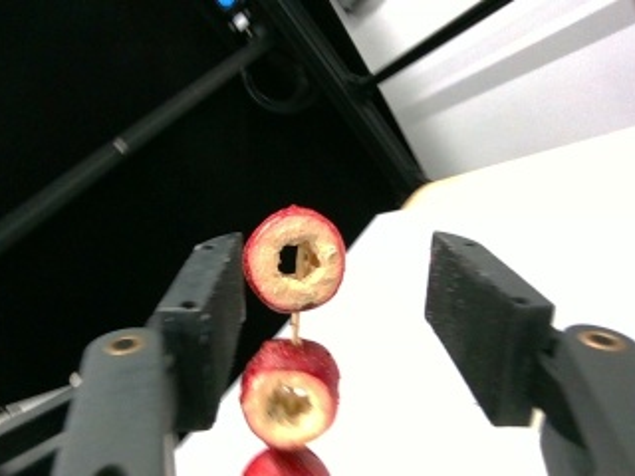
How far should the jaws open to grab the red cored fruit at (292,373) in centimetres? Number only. 2.9
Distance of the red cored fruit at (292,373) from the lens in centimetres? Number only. 12.9
